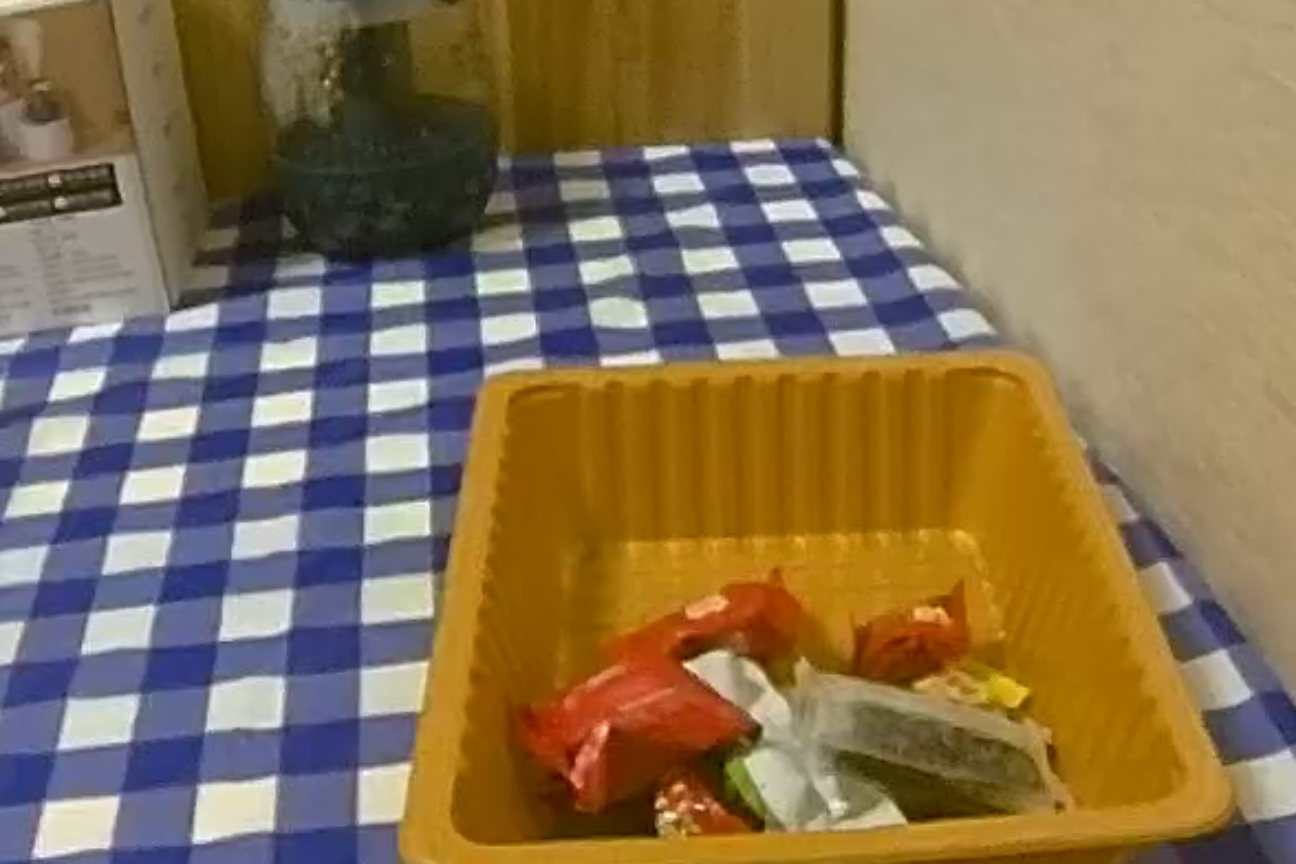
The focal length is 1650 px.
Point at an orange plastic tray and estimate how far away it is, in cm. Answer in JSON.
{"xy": [618, 490], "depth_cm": 63.7}
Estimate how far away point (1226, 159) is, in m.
0.555
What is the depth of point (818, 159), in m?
0.989
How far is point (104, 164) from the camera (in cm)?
79.5
